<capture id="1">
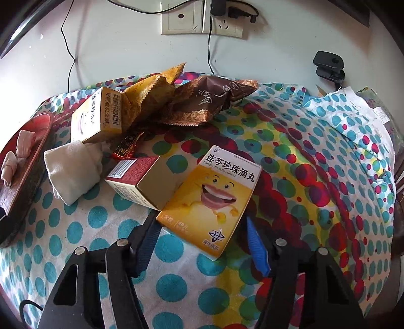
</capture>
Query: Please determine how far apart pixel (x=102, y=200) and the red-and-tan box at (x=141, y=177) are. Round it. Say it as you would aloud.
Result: three inches
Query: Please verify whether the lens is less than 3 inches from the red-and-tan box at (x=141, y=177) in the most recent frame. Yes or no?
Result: no
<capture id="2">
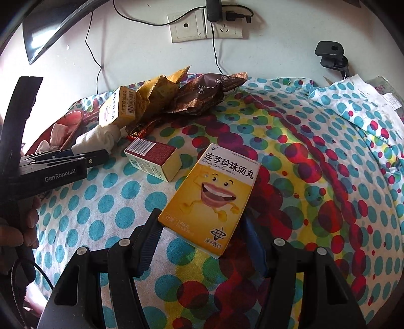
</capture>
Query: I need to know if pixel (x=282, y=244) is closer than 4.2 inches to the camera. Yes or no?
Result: yes
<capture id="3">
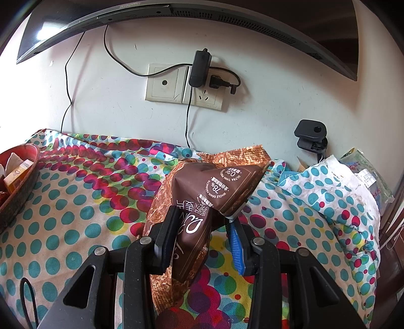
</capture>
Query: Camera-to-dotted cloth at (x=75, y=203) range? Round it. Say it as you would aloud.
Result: seven inches
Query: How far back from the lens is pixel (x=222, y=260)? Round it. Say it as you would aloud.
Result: six inches
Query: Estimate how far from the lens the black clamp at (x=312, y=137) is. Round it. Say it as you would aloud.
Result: ten inches
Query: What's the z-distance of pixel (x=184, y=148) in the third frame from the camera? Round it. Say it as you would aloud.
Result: fourteen inches
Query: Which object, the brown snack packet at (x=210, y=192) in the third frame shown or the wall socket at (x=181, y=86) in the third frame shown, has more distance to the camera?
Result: the wall socket
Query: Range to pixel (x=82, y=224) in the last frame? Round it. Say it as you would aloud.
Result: six inches
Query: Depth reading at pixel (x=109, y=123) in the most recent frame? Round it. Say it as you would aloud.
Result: thirteen inches
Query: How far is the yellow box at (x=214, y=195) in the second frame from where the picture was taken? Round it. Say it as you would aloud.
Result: four inches
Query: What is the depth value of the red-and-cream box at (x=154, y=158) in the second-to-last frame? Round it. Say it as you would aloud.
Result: six inches
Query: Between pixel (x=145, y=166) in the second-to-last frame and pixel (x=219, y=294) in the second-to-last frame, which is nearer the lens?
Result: pixel (x=219, y=294) in the second-to-last frame
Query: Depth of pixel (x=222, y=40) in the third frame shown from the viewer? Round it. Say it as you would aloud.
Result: nine inches
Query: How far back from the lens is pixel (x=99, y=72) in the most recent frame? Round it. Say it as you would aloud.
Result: ten inches
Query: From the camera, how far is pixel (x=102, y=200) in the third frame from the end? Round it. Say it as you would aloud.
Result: five inches
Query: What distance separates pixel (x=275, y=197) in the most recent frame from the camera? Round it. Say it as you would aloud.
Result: eleven inches
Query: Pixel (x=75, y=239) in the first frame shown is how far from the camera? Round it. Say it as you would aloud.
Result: four inches
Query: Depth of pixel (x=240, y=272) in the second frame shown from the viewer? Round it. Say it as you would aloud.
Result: four inches
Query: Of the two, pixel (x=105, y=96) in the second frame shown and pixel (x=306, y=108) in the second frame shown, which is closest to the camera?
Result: pixel (x=306, y=108) in the second frame shown
